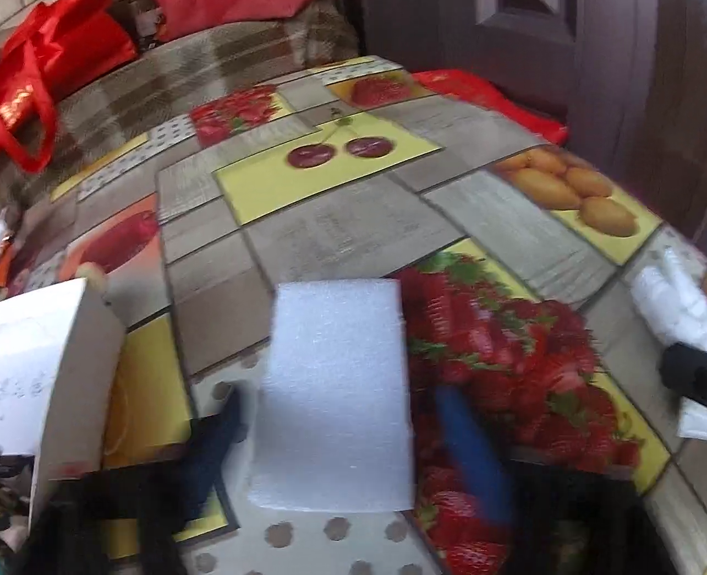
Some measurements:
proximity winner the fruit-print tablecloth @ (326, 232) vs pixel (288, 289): pixel (288, 289)
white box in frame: True.
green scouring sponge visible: False.
